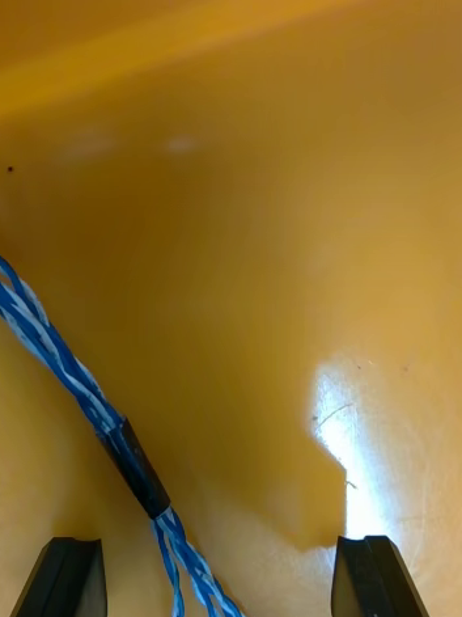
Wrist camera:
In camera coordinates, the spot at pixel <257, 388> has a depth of 104mm.
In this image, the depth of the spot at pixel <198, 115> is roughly 89mm.
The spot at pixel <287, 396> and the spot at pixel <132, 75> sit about 66mm from each other.
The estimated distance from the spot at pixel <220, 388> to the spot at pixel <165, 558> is 39mm.
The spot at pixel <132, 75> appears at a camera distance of 86mm.
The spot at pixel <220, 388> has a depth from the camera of 102mm.
